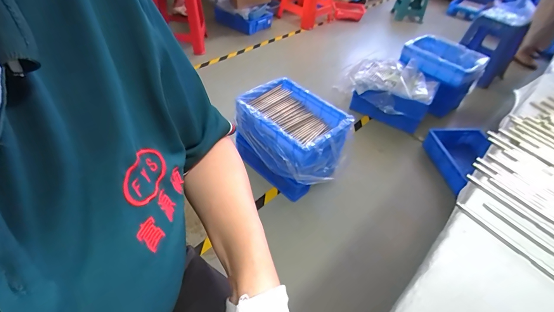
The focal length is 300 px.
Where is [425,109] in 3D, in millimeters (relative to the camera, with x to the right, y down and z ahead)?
(719, -227, 1475)

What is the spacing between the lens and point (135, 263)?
184mm

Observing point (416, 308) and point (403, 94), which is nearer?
point (416, 308)

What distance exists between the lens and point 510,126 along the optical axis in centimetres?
50.3

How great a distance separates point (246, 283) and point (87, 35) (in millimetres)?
210

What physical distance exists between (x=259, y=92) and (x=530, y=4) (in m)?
1.721

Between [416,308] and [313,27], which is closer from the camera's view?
[416,308]

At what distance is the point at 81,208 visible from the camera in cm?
16.8

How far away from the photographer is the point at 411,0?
2276 mm

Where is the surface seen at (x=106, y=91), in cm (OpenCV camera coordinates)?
(-10.4, -4.0, 18.5)

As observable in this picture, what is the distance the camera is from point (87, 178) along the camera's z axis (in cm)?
17.0

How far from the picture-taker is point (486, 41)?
182.7 centimetres

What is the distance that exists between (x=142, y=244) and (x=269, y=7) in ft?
7.444

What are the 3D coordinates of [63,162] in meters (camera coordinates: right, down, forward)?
(-0.113, 0.003, 0.161)

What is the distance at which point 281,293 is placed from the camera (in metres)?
0.253

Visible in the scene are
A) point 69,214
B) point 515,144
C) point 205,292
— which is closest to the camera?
point 69,214

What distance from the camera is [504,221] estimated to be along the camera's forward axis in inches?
14.43

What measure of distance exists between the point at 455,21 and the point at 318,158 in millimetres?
1842

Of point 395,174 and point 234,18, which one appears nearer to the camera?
point 395,174

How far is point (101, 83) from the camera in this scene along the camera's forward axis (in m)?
0.183

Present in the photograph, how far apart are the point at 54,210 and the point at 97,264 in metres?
0.037

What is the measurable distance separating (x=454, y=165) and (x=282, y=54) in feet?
4.712

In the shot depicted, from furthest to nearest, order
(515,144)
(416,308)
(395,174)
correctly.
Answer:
(395,174)
(515,144)
(416,308)
